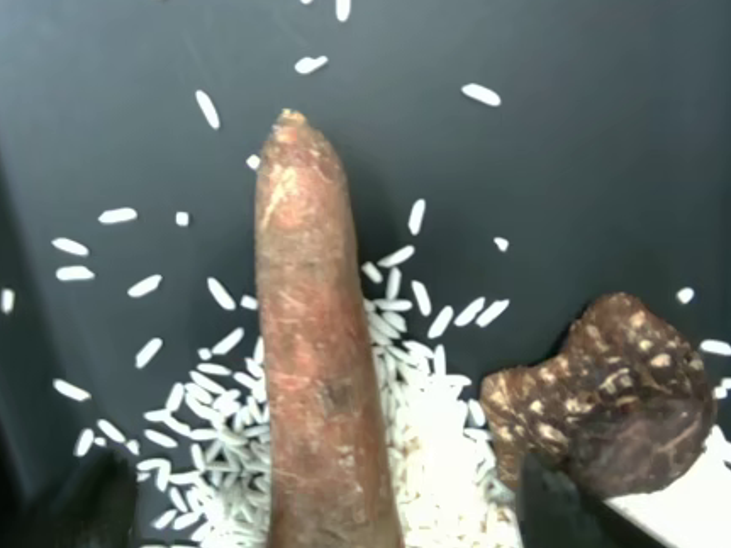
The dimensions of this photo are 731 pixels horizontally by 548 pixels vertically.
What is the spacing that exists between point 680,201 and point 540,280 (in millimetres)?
31

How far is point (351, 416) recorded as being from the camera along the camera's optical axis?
3.59 inches

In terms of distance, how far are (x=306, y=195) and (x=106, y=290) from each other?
0.048 metres

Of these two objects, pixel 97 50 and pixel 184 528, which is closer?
pixel 97 50

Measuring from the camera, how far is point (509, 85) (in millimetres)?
104

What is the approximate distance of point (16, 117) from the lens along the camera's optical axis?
9.7cm

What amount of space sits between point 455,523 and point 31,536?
0.085m

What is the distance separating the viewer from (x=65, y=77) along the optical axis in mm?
97

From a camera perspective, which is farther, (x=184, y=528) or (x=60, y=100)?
(x=184, y=528)

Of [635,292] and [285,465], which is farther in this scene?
[635,292]

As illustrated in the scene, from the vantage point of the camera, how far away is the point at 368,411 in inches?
3.71

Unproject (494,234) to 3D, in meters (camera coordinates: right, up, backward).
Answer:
(0.025, 0.008, -0.109)

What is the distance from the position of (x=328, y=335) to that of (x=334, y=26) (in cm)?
5.5

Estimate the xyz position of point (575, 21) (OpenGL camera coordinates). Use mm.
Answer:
(38, 46, -103)

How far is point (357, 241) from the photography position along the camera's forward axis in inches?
4.22

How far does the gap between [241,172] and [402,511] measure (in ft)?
0.254

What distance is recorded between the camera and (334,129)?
0.103 metres

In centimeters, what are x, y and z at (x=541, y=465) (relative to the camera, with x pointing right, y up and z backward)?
(2.7, -3.0, -8.7)

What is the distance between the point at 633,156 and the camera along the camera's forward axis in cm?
10.9

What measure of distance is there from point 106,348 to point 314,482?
52mm

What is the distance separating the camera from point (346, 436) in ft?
0.297
